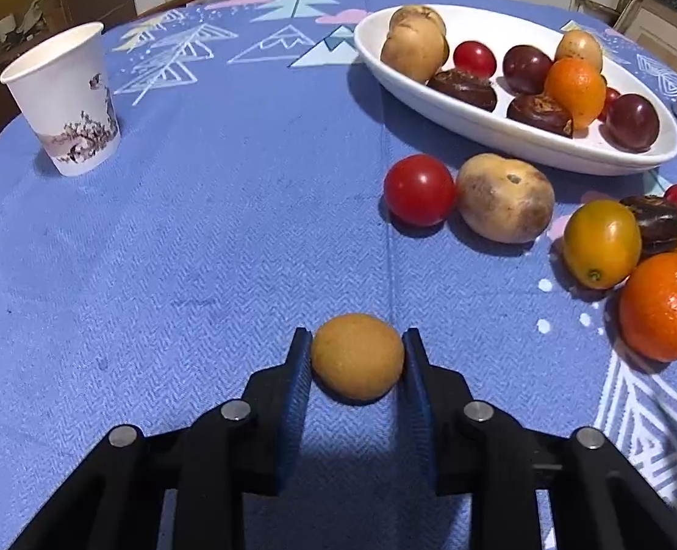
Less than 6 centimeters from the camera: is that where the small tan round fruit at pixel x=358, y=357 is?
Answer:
No
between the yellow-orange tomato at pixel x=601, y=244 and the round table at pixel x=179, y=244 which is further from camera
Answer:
round table
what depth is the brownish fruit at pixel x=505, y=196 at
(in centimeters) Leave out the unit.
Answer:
13.4
